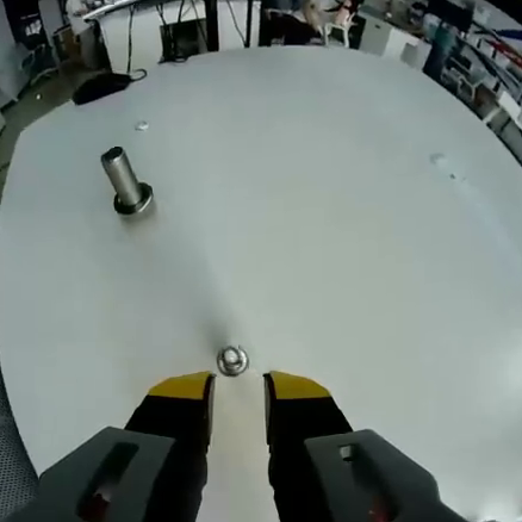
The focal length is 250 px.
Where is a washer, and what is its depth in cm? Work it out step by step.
Location: (231, 359)
Opposite edges: (217, 361), (248, 361)
Size in the image = 248 − 217 = 31 px
Real size ≈ 2.0 cm
Distance = focal length × real size / size in the image = 250 × 2.0 / 31 = 16.1 cm
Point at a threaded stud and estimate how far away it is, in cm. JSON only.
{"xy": [124, 181], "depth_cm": 17.2}
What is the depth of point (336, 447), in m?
0.052
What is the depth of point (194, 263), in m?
0.189
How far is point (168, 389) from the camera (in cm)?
8.6
